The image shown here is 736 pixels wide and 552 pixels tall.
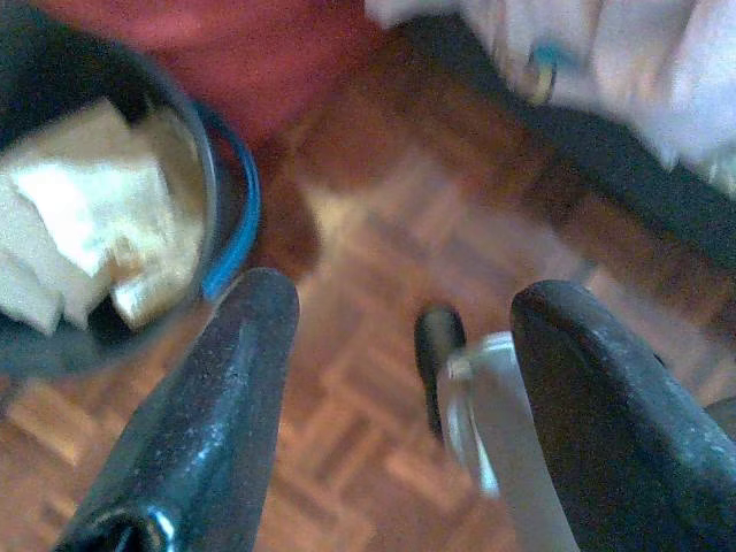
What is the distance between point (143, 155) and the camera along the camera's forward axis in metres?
0.44

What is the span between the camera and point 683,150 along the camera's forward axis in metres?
0.38

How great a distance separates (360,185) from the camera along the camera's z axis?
0.65 metres

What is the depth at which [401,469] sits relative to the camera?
64.6cm

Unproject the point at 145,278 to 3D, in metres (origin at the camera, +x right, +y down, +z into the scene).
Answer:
(-0.221, 0.002, 0.461)

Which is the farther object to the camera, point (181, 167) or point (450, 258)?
point (450, 258)

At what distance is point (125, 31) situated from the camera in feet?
1.23

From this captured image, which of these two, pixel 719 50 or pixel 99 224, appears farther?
pixel 99 224

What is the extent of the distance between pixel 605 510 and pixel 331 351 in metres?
0.59

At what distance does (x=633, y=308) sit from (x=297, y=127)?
1.770 ft

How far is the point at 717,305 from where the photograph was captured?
649 mm

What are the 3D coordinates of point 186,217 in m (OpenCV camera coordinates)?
(-0.182, -0.060, 0.468)

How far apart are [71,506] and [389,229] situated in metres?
0.59

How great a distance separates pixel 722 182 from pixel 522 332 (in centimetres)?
46.1

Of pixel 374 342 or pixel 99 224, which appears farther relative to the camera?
pixel 374 342

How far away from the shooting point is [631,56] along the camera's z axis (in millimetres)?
292

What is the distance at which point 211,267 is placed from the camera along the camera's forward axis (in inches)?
14.17
